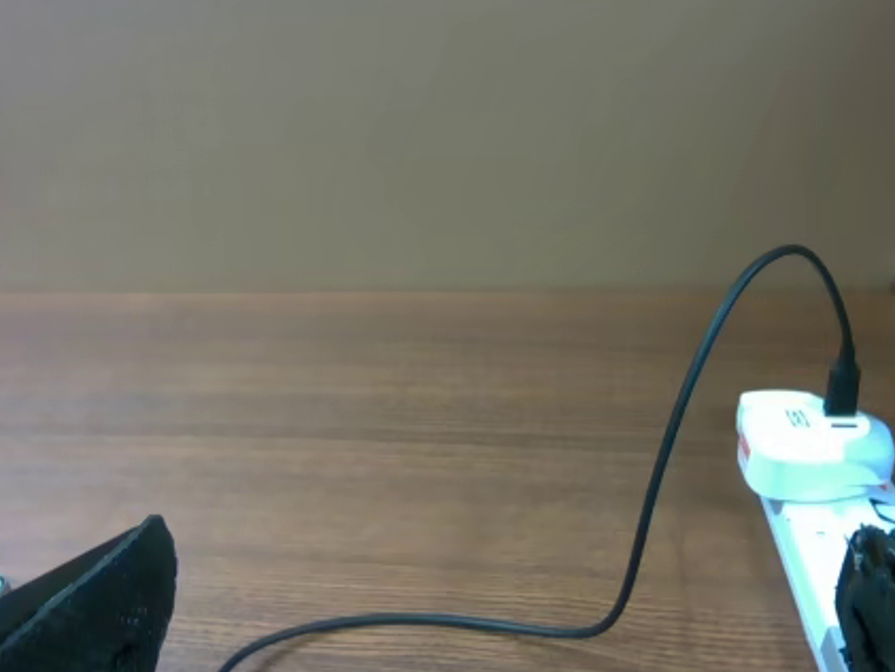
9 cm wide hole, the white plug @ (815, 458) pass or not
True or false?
true
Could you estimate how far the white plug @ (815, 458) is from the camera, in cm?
31.9
